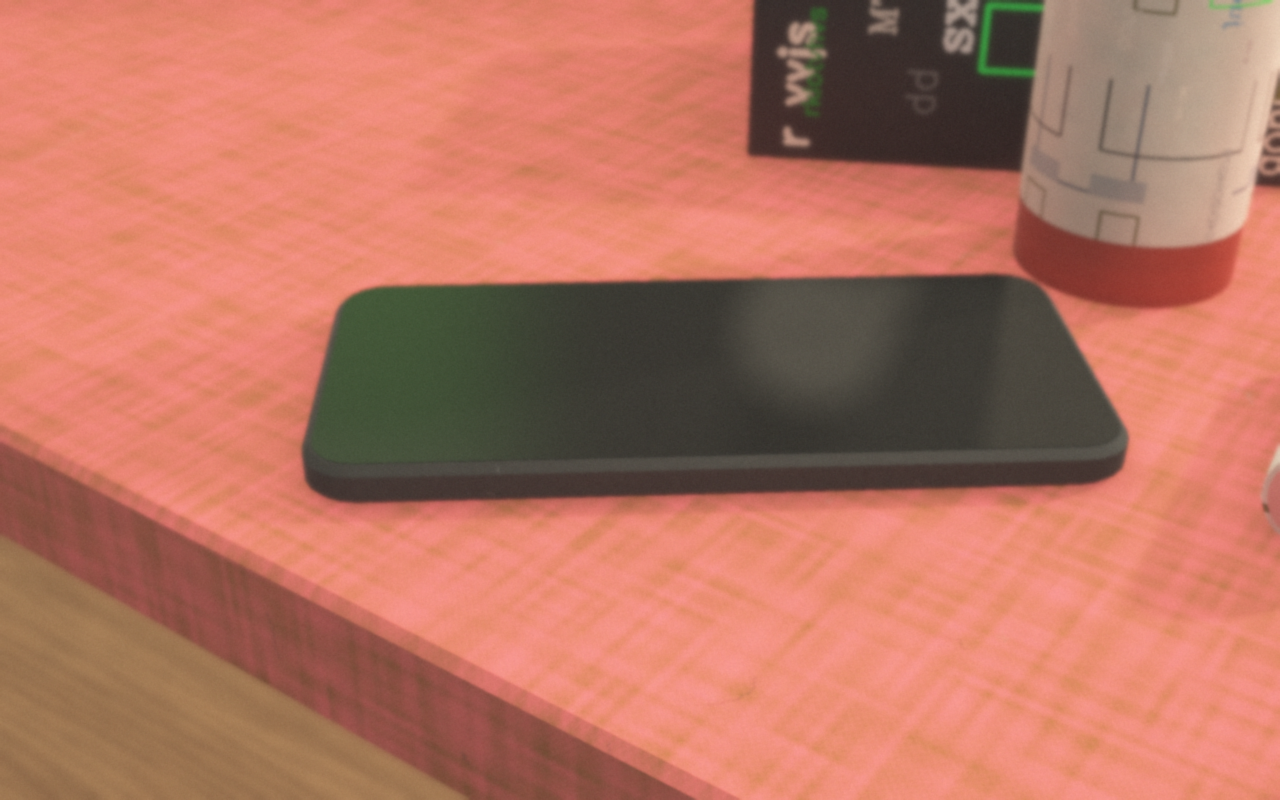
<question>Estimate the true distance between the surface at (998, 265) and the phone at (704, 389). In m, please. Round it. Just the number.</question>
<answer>0.10</answer>
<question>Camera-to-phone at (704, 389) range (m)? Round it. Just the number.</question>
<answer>0.30</answer>
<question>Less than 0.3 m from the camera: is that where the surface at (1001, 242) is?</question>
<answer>no</answer>
